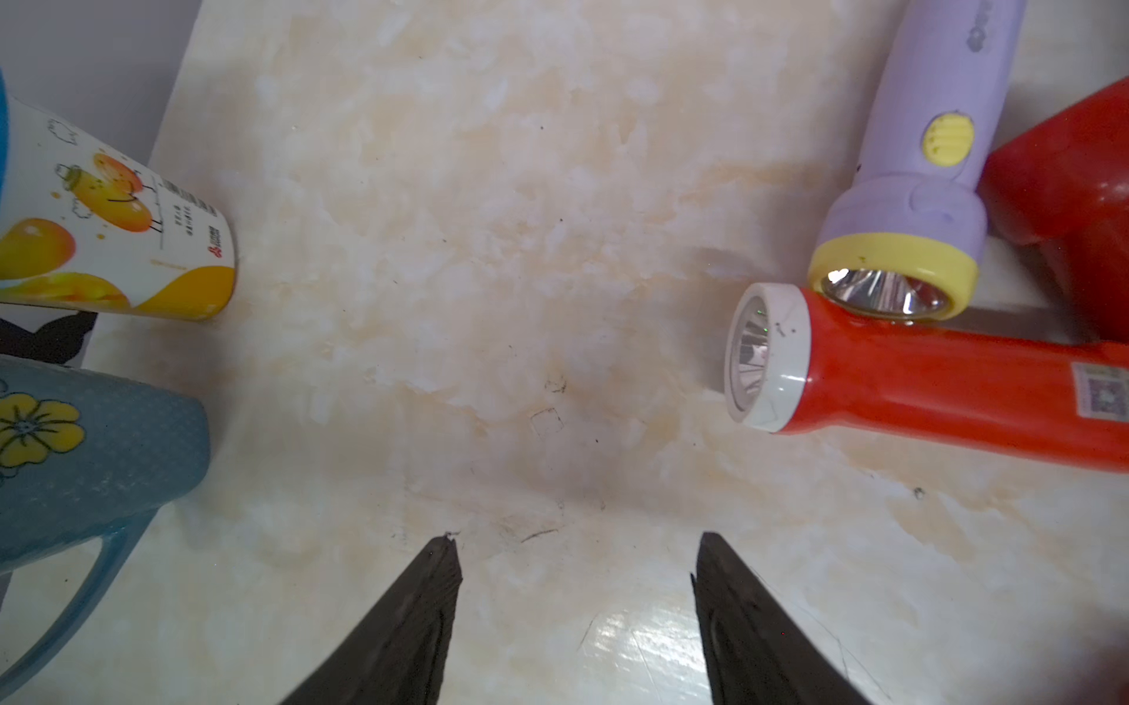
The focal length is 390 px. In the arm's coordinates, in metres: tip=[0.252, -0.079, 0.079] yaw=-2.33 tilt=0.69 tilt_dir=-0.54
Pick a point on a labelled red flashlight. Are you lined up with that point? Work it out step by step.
Labelled red flashlight: pixel (821, 365)
Going straight down, the gripper lands at: (598, 506)
Error right in the picture ≈ 0.071 m
Error up in the picture ≈ 0.046 m
Picture right, in the arm's axes = (cos(yaw), sin(yaw)) = (cos(-2.33), sin(-2.33)) = (-0.688, -0.725)
Picture up, in the arm's axes = (-sin(yaw), cos(yaw)) = (0.725, -0.688)
Move = error right · picture right + error up · picture up = 0.071 · (-0.688, -0.725) + 0.046 · (0.725, -0.688) = (-0.015, -0.083) m
Goal = tip + move = (0.252, -0.079) + (-0.015, -0.083) = (0.237, -0.162) m
Length of the move = √((-0.015)² + (-0.083)²) = 0.084 m
Lined up (within 0.02 m)? 0.084 ≥ 0.02, so no
